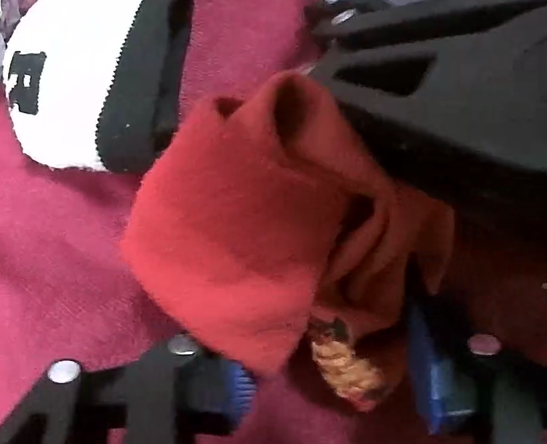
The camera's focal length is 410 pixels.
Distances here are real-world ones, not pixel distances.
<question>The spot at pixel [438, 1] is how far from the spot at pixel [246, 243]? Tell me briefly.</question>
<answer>Straight line: 65 mm.</answer>
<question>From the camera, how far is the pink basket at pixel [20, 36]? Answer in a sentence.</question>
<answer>There isn't a pink basket in this view.</answer>
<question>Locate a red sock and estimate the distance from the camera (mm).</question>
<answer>[242, 228], 75 mm</answer>
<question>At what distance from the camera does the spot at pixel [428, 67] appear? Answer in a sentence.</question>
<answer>It's roughly 62 mm from the lens.</answer>
